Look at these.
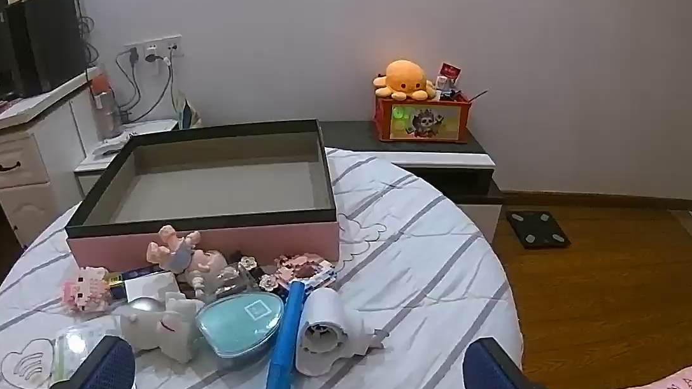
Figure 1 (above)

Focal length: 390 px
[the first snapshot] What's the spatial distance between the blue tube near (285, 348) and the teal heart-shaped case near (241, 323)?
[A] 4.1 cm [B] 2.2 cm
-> [A] 4.1 cm
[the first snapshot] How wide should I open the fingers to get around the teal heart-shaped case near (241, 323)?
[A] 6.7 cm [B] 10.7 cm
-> [A] 6.7 cm
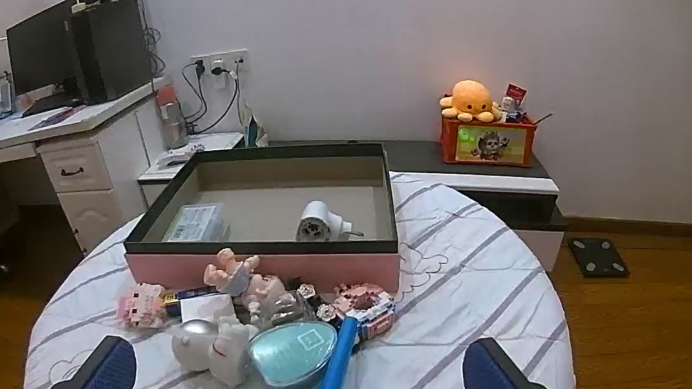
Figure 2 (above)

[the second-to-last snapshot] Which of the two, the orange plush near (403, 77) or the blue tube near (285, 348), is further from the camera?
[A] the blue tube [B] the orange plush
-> [B] the orange plush
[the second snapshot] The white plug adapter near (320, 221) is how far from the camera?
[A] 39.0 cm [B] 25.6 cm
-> [A] 39.0 cm
